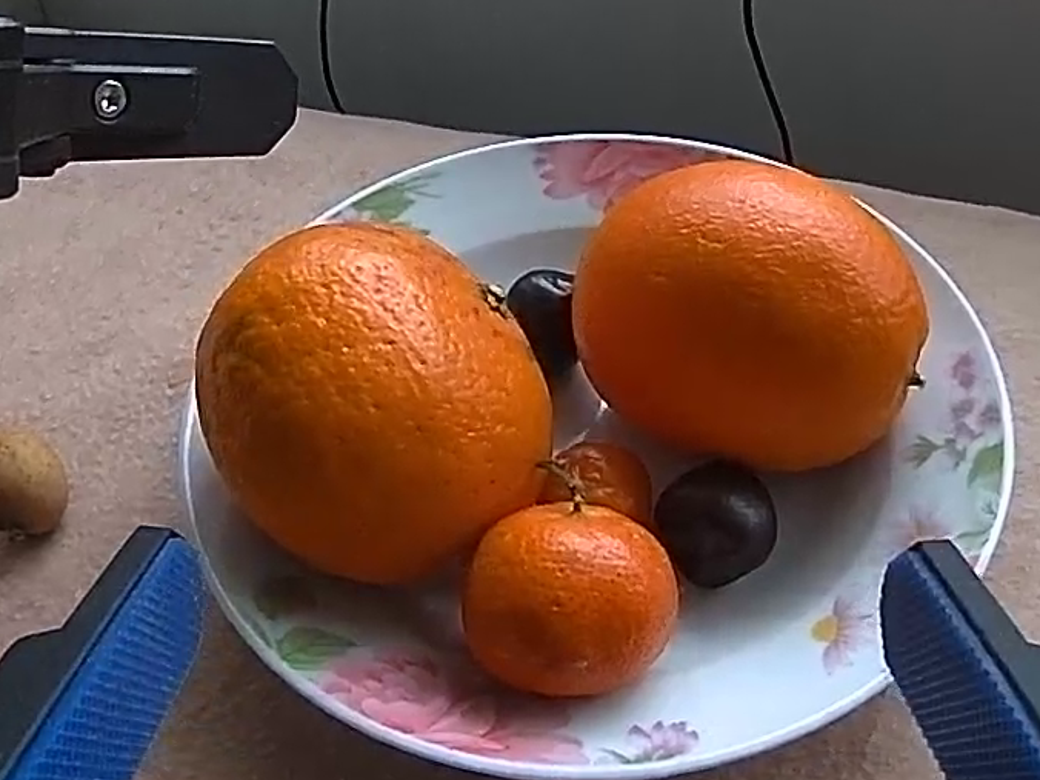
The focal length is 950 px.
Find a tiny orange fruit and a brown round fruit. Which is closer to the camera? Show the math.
Tiny orange fruit: at (568, 591), depth ~ 14.5 cm
Brown round fruit: at (11, 480), depth ~ 19.7 cm
Depths: 14.5 < 19.7
Answer: tiny orange fruit
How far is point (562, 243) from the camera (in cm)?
25.6
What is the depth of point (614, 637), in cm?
14.4
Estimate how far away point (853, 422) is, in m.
0.18
